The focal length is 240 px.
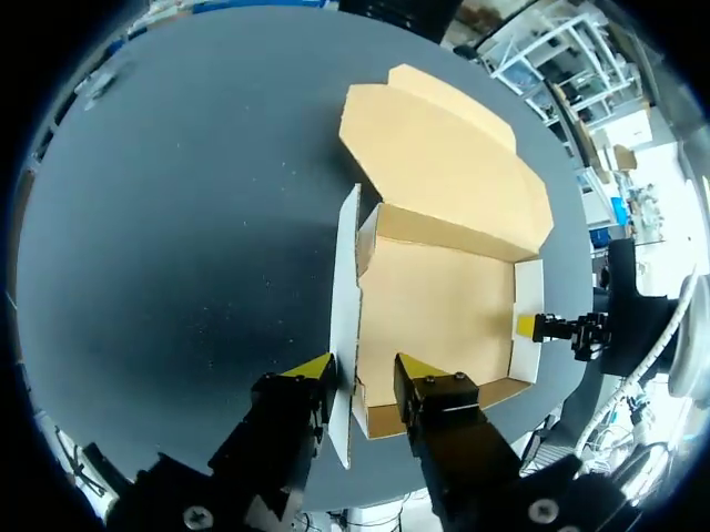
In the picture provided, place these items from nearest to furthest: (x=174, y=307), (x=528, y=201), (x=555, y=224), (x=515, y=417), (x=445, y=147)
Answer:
(x=174, y=307)
(x=445, y=147)
(x=528, y=201)
(x=515, y=417)
(x=555, y=224)

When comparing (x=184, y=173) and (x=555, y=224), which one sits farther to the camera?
(x=555, y=224)

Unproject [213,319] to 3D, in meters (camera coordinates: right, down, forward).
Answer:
(-0.105, 0.031, 0.134)

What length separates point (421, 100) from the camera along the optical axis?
0.557 feet

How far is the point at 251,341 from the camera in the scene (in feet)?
0.468

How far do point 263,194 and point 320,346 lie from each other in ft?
0.389

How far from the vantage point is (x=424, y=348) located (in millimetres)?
188

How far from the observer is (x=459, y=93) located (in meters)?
0.188

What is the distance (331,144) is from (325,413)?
7.57 inches

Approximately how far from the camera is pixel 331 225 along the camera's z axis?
0.169 metres

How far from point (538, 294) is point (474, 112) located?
0.718ft

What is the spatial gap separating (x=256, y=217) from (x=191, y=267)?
0.199 ft

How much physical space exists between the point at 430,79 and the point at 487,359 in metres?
0.307

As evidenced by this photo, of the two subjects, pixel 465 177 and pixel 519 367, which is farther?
pixel 519 367

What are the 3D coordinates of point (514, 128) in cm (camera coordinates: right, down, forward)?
(27.2, -26.9, 30.0)

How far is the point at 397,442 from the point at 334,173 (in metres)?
0.243

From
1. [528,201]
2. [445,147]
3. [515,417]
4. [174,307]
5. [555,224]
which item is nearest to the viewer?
[174,307]

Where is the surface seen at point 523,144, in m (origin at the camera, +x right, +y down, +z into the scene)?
(0.283, -0.234, 0.301)

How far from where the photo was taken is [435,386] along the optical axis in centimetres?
7.6

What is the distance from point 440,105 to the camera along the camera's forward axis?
0.591 feet

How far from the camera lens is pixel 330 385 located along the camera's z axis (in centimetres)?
10.1

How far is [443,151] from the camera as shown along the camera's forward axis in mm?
167

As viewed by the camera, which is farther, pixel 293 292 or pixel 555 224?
pixel 555 224
